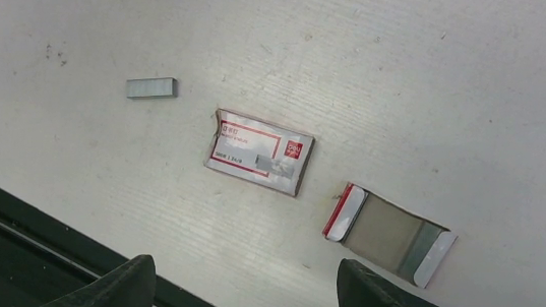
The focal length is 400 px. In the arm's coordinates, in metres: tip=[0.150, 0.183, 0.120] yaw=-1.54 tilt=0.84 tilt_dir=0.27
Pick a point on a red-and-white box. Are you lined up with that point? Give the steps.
Red-and-white box: at (258, 151)
Going straight down, the gripper lands at: (296, 231)
Offset right in the image ≈ -0.022 m
Offset up in the image ≈ 0.052 m
Image right, in the arm's axes = (cos(yaw), sin(yaw)) = (cos(-1.54), sin(-1.54)) = (0.031, -1.000)
Image up, in the arm's axes = (-sin(yaw), cos(yaw)) = (1.000, 0.031)
Move = offset right × image right + offset up × image up = -0.022 × (0.031, -1.000) + 0.052 × (1.000, 0.031) = (0.051, 0.024) m
Goal = tip + move = (0.150, 0.183) + (0.051, 0.024) = (0.201, 0.207) m
Length of the move = √(0.051² + 0.024²) = 0.056 m
Lined up (within 0.02 m)? 0.056 ≥ 0.02, so no
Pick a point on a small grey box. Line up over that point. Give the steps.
Small grey box: at (147, 87)
Going straight down, the gripper lands at: (296, 231)
Offset right in the image ≈ -0.105 m
Offset up in the image ≈ 0.099 m
Image right, in the arm's axes = (cos(yaw), sin(yaw)) = (cos(-1.54), sin(-1.54)) = (0.031, -1.000)
Image up, in the arm's axes = (-sin(yaw), cos(yaw)) = (1.000, 0.031)
Move = offset right × image right + offset up × image up = -0.105 × (0.031, -1.000) + 0.099 × (1.000, 0.031) = (0.096, 0.108) m
Goal = tip + move = (0.150, 0.183) + (0.096, 0.108) = (0.246, 0.291) m
Length of the move = √(0.096² + 0.108²) = 0.144 m
Lined up to begin with (within 0.02 m)? 0.144 ≥ 0.02, so no
